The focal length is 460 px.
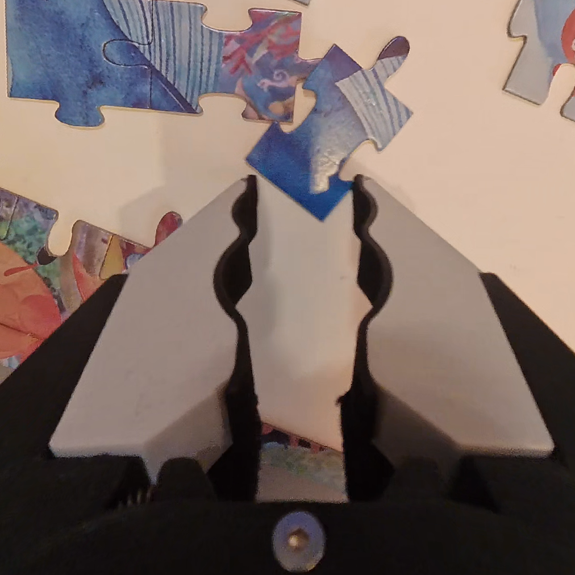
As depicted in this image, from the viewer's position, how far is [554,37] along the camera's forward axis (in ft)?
0.432

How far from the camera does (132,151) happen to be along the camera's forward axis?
151 mm

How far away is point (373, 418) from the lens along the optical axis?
0.249ft

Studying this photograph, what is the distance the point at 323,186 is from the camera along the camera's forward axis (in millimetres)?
151

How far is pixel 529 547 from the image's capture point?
0.173 ft

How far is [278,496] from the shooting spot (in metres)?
0.190

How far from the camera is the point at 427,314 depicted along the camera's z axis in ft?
0.277

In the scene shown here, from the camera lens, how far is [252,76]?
14.1 centimetres

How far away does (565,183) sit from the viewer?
0.482ft
